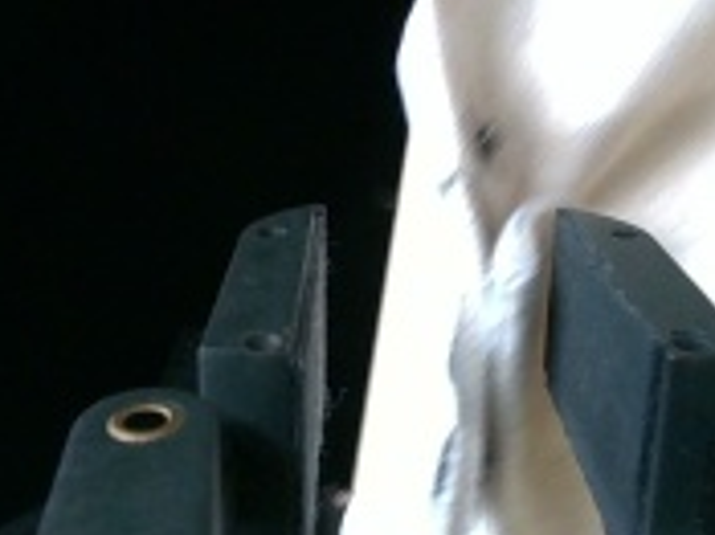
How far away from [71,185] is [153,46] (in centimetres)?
22.1

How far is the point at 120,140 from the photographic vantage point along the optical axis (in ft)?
3.93

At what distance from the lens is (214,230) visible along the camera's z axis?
1.28 m

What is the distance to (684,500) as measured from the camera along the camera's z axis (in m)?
0.07

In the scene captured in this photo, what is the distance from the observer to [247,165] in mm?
1301

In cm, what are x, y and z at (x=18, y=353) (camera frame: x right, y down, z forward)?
(-44.0, 11.0, 115.9)

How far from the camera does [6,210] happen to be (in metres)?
1.13

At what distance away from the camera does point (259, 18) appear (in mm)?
1285

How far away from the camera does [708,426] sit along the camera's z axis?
0.07 metres

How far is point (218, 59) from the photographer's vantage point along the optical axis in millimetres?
1257

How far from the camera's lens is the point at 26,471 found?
3.887 feet

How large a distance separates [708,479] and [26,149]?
3.822 ft

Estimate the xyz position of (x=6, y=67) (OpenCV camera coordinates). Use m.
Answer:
(-0.443, -0.253, 1.109)

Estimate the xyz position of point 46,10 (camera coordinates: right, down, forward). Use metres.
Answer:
(-0.400, -0.332, 1.127)
